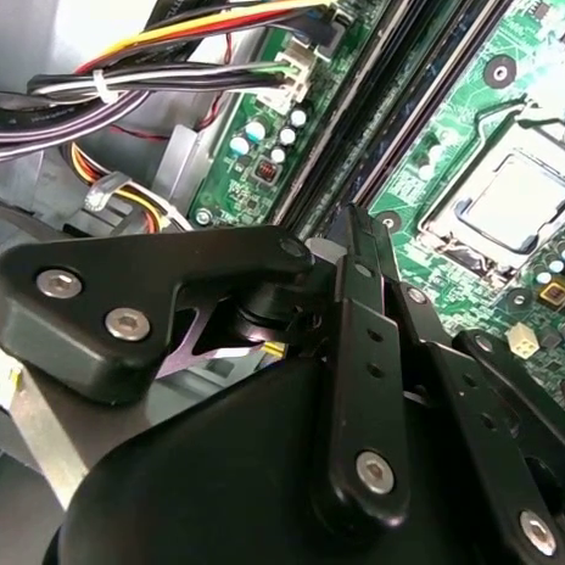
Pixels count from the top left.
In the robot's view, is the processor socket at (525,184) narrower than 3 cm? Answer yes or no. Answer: No
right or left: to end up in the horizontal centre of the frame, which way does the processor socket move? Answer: left
